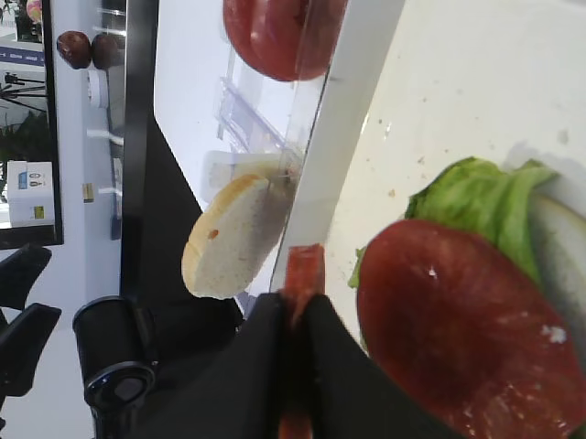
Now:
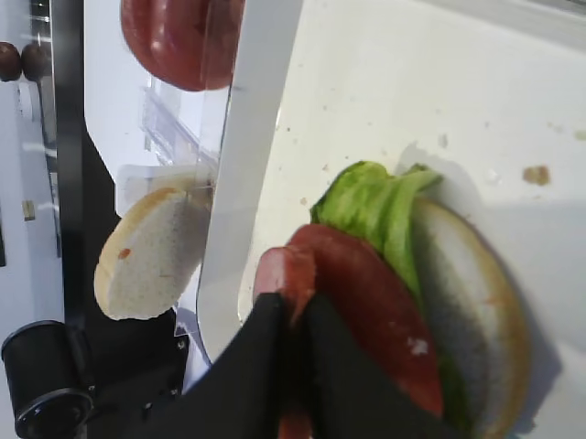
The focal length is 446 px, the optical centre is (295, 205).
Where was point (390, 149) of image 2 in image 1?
[498, 144]
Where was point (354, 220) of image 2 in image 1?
[463, 213]
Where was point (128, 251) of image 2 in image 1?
[217, 232]
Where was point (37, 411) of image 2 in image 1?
[104, 380]
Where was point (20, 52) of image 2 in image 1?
[91, 42]
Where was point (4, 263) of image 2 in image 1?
[62, 242]
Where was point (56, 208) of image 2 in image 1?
[117, 192]
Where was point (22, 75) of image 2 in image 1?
[91, 63]
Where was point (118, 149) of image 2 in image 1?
[187, 137]
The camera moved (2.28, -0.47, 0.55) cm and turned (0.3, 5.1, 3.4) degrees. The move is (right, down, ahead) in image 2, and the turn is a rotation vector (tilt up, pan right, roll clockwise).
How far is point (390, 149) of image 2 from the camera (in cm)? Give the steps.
Same point in image 1: (498, 144)
Lens distortion: small
Without the rotation = (498, 144) rotated by (-0.3, -5.1, -3.4) degrees = (448, 138)
Parallax in x = 448 − 390 = 58 px
Pixels from centre = 448 − 295 = 153 px
Depth = (focal length × move right − pixels from centre × move ahead) / parallax = (446 × 2.28 − 153 × 0.55) / 58 = (1016.88 − 84.15) / 58 = 932.73 / 58 = 16.1 cm
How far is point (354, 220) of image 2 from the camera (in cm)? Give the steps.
Same point in image 1: (463, 213)
Lens distortion: small
Without the rotation = (463, 213) rotated by (-0.3, -5.1, -3.4) degrees = (419, 207)
Parallax in x = 419 − 354 = 65 px
Pixels from centre = 419 − 295 = 124 px
Depth = (focal length × move right − pixels from centre × move ahead) / parallax = (446 × 2.28 − 124 × 0.55) / 65 = (1016.88 − 68.2) / 65 = 948.68 / 65 = 14.6 cm
